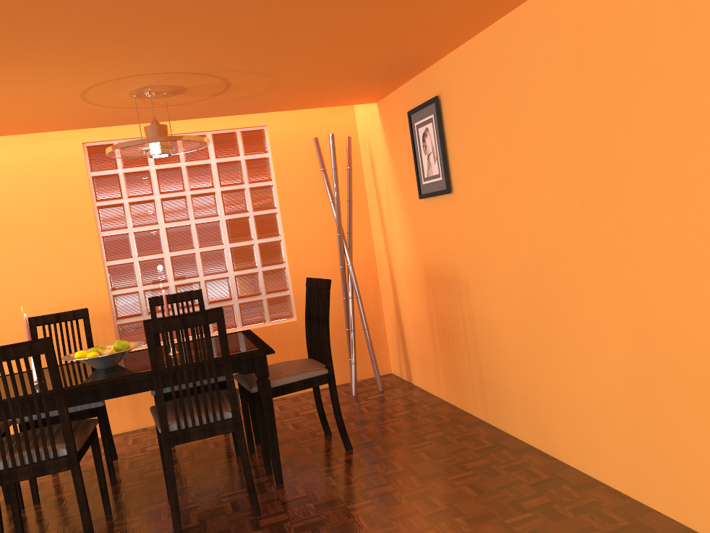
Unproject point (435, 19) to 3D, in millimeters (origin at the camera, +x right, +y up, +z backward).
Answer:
(290, 888, -2304)

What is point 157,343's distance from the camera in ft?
11.0

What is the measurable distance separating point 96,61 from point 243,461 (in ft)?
5.02

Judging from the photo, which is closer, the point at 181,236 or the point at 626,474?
the point at 626,474

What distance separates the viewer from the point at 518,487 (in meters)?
2.32

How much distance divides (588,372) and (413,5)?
54.6 inches

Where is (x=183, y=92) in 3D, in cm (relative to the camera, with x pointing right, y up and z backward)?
(-76, 77, -285)

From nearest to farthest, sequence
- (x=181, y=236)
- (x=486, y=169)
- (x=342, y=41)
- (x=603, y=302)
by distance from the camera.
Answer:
(x=603, y=302)
(x=342, y=41)
(x=486, y=169)
(x=181, y=236)

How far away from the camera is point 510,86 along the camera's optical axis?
2427mm

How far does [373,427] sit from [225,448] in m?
0.76

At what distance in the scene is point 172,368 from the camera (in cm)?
250

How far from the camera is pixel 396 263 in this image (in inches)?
153

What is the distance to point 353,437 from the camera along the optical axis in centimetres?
312

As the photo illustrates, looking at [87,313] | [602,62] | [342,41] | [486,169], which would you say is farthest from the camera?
[87,313]

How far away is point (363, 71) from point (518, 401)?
1.63 metres

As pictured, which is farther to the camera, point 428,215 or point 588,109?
point 428,215

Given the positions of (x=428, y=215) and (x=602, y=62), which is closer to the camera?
(x=602, y=62)

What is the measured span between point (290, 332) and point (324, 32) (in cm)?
223

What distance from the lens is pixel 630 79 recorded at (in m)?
1.83

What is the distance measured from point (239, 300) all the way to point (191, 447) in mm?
994

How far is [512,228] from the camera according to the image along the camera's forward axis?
8.44 ft

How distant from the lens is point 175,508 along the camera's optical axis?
7.64 feet

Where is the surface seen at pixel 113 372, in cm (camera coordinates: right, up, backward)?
(-97, -43, -259)
